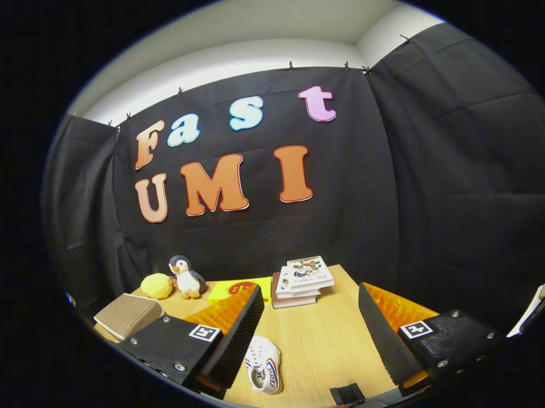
Straight-line distance, the counter @ column 314, row 346 to the surface at column 334, row 310: 17 cm.
Straight-line distance, the surface at column 263, row 87 to the surface at column 403, row 190: 105 cm.
Straight-line distance, the surface at column 424, row 187 to the surface at column 336, row 124: 60 cm.
Straight-line distance, the surface at column 385, row 287 to the surface at column 258, row 93: 152 cm.
Measured from the camera, the counter @ column 314, row 346 is 32 cm away.
